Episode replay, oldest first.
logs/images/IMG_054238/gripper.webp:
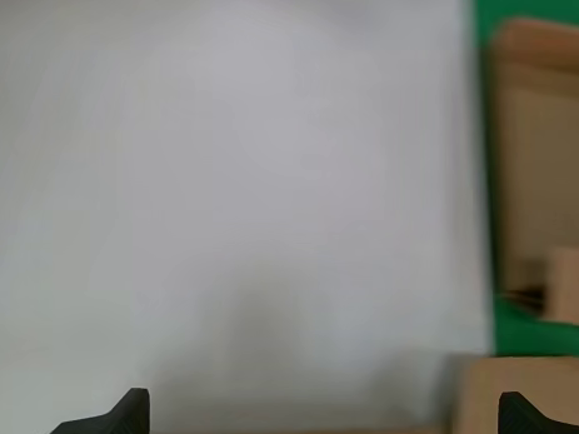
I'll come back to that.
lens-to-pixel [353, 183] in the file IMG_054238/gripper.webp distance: 15.2 inches
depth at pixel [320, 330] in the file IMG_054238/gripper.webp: 13.6 inches
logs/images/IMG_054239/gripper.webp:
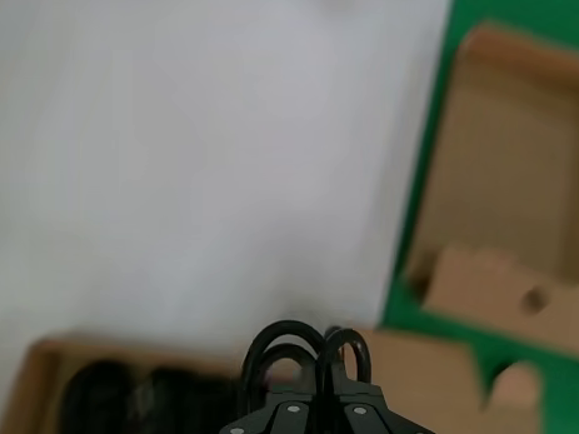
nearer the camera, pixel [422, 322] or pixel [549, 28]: pixel [422, 322]
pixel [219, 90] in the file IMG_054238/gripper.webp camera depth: 15.5 inches
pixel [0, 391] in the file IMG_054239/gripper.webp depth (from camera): 14.3 inches
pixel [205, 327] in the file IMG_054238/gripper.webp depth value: 13.0 inches
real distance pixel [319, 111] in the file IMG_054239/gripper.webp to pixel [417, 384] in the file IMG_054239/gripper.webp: 9.7 inches
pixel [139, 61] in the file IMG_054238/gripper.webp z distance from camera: 15.3 inches
